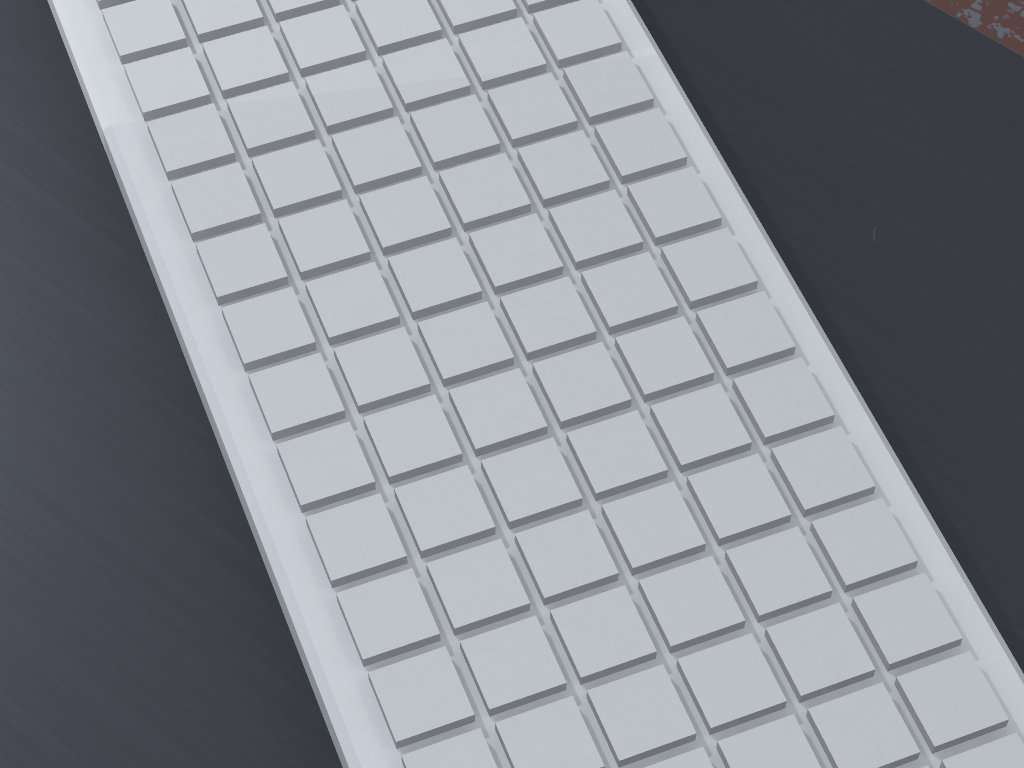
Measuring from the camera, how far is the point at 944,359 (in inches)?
20.47

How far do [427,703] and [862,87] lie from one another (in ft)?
0.666

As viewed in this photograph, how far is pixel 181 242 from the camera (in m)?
0.520

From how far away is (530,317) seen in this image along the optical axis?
1.656 ft

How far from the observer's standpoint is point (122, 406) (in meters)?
0.511

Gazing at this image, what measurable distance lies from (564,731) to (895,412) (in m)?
0.114

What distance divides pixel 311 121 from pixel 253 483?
0.099 metres

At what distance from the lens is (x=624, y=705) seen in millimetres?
451

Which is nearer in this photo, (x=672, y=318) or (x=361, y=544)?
(x=361, y=544)

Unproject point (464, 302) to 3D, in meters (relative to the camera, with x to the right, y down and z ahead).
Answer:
(-0.010, -0.018, 0.510)

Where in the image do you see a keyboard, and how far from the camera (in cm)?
(529,397), 49.3 cm

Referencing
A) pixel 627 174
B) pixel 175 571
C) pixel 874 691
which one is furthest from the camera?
pixel 627 174

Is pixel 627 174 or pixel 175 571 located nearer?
pixel 175 571

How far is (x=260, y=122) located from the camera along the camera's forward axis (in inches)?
21.12

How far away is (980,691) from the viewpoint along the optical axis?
453 mm

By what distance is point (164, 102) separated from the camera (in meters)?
0.540

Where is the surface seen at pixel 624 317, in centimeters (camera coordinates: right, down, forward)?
(2.4, -1.4, 50.5)

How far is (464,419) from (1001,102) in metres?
0.166
